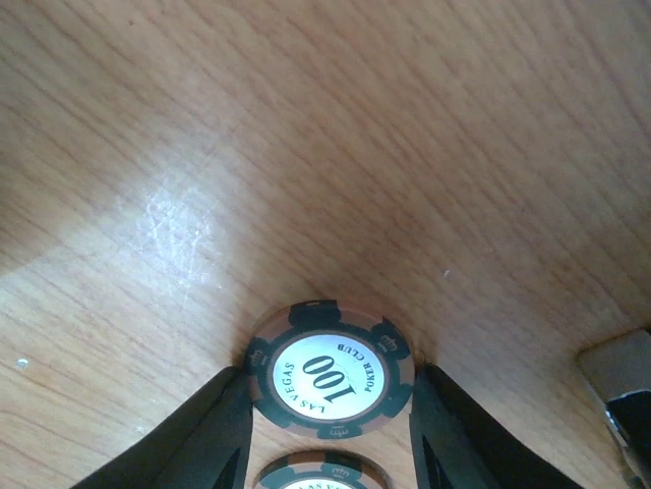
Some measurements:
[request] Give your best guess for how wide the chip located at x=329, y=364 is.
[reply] 1.5in.
